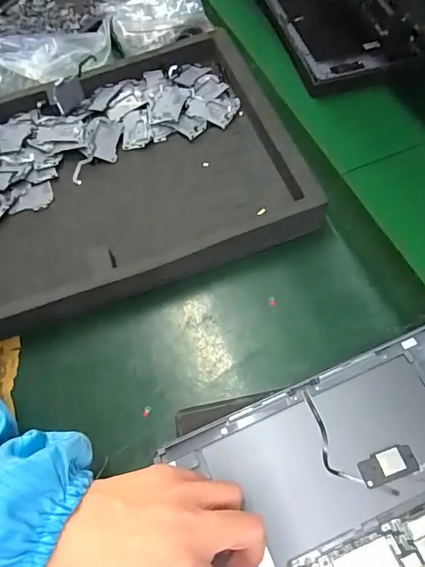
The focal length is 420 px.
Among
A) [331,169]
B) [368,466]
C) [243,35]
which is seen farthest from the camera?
[243,35]

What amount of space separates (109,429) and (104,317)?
102mm

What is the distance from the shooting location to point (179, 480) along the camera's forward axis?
26.2 cm

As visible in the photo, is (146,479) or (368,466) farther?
(368,466)

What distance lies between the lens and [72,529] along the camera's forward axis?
22.9 centimetres

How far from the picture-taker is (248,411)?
0.324 meters

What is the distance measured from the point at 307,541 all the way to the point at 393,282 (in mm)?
225

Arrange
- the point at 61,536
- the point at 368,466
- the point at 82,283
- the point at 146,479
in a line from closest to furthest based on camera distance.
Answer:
the point at 61,536, the point at 146,479, the point at 368,466, the point at 82,283

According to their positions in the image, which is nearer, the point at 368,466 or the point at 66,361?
the point at 368,466

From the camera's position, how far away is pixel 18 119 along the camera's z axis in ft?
1.602

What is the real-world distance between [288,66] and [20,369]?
49.1 cm

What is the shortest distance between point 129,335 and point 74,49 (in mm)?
349

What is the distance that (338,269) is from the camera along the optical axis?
1.270 feet

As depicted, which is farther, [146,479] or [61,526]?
[146,479]

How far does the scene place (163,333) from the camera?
37.9 cm

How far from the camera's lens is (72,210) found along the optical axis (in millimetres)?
438

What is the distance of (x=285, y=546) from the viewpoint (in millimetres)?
283

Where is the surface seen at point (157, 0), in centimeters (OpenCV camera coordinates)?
(-7.0, -36.0, 54.0)

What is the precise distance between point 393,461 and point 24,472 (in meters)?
0.243

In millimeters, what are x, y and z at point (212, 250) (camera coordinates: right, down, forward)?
(0, -30, 380)

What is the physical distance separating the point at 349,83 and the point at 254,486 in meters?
0.467

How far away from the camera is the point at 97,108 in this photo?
0.490 meters

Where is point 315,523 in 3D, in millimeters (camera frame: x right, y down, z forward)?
(71, 166, 287)
